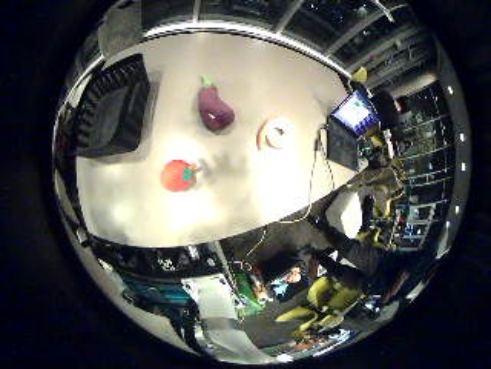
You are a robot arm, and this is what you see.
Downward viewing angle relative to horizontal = 75 degrees
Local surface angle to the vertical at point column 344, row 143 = 89 degrees
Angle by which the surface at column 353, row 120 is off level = 69 degrees
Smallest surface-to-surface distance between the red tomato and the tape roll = 20.6 cm
